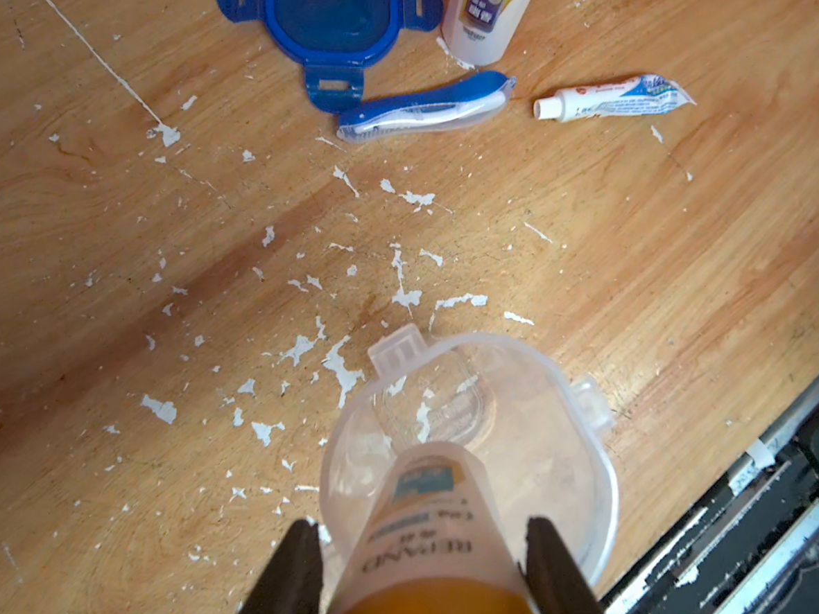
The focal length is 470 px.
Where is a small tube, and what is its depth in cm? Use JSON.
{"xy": [643, 95], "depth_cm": 28.9}
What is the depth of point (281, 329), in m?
0.259
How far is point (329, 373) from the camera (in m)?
0.260
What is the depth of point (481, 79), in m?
0.279
